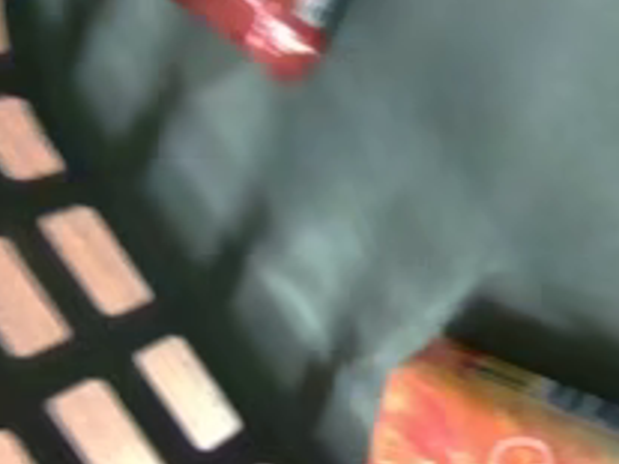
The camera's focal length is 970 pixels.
the surface at (52, 306) / the surface at (133, 178) distance: 3.8 cm
more remote of the surface at (133, 178) and the surface at (509, 318): the surface at (133, 178)
farther item, the surface at (467, 37) vs the surface at (231, 187): the surface at (231, 187)
